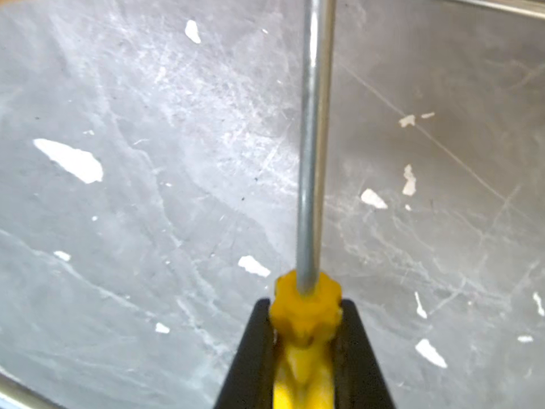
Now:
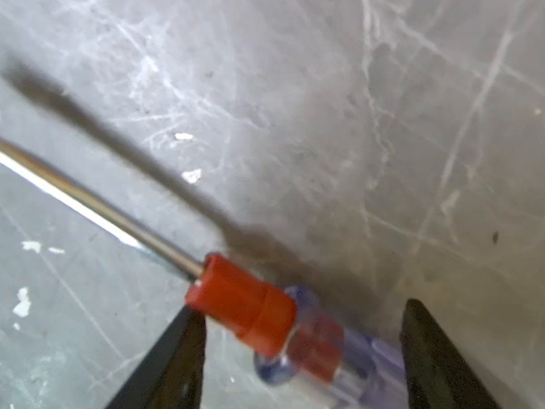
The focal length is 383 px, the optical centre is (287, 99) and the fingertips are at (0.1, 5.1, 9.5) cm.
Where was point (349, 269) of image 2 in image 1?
out of view
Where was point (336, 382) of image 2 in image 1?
out of view
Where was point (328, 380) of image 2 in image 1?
out of view
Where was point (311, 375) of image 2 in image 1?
out of view
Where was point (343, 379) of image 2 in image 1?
out of view
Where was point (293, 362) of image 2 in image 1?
out of view
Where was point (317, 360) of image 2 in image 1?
out of view
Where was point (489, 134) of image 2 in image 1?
out of view
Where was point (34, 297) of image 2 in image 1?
[417, 171]
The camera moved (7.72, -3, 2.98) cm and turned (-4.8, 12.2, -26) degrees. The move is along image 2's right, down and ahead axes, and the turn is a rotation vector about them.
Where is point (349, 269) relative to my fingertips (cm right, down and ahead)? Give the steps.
Match in image 1: out of view, so can't triangulate
Depth: about 10.0 cm
Right of the camera: about 1.6 cm
Down from the camera: about 4.1 cm
Offset = (right, down, depth) - fingertips = (1.6, 4.1, 10.0) - (0.1, 5.1, 9.5) = (1.5, -1.0, 0.5) cm
If I closed now, would that point be between the fingertips? maybe
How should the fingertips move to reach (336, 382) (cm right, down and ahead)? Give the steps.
Match in image 1: out of view, so can't triangulate
Depth: about 8.9 cm
Right of the camera: about 1.1 cm
Down from the camera: about 6.1 cm
Offset = (right, down, depth) - fingertips = (1.1, 6.1, 8.9) - (0.1, 5.1, 9.5) = (1.0, 1.0, -0.6) cm
If I closed now, would that point be between the fingertips? yes
